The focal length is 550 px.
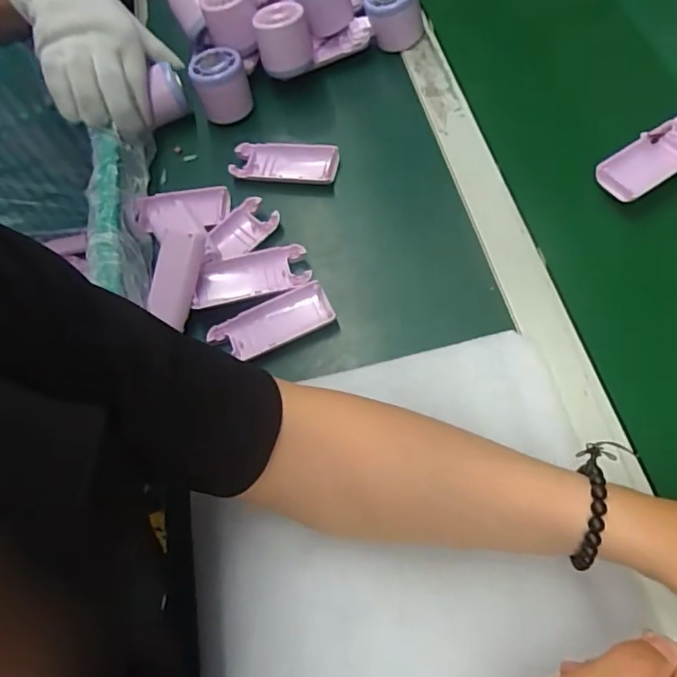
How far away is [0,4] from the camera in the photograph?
60.8 cm

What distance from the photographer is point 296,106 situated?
0.598 m

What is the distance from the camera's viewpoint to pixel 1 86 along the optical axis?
667 millimetres

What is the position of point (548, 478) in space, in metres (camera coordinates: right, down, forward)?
(0.120, 0.080, 0.314)

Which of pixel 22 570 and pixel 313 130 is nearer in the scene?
pixel 22 570

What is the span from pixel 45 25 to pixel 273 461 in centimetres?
48.4

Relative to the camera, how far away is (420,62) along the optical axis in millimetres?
590

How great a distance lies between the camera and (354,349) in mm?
459

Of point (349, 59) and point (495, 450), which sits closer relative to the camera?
point (495, 450)

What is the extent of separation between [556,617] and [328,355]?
0.243 metres

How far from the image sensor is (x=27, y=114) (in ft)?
2.290

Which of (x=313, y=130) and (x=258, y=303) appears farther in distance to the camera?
(x=313, y=130)

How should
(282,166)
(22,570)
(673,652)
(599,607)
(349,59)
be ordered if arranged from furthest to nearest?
(349,59) → (282,166) → (599,607) → (673,652) → (22,570)

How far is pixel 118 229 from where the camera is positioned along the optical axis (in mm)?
463

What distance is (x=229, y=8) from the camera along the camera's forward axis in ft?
1.825

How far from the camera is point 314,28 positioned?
60.3cm

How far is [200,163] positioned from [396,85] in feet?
0.742

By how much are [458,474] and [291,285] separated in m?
0.231

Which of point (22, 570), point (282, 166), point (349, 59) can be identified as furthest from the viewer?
point (349, 59)

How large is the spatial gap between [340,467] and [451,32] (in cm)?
107.9

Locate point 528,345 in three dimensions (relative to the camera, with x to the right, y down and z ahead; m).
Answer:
(0.141, 0.005, 0.408)

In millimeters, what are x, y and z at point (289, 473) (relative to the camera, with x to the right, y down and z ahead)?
(-31, 84, 340)

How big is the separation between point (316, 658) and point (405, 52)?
0.581 metres
